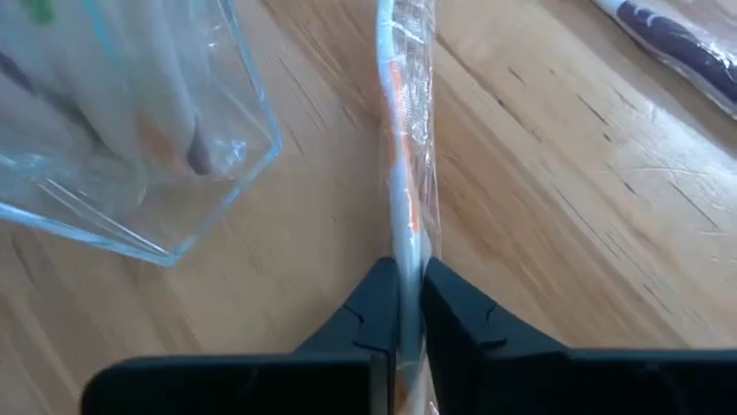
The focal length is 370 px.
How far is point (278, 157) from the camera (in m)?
0.109
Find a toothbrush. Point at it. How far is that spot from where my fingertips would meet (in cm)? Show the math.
Where the fingertips would meet: pixel (411, 271), depth ≈ 10.9 cm
Toothbrush: pixel (697, 58), depth ≈ 12.6 cm
Ahead = object depth - fingertip depth = 12.6 - 10.9 = 1.7 cm
Right of the fingertips ≈ 9.9 cm
Down from the fingertips ≈ -6.9 cm
Total distance = sqrt(ahead^2 + right^2 + down^2) = sqrt(1.7^2 + 9.9^2 + (-6.9)^2) = 12.2 cm
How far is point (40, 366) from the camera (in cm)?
9.0
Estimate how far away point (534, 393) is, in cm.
4.2
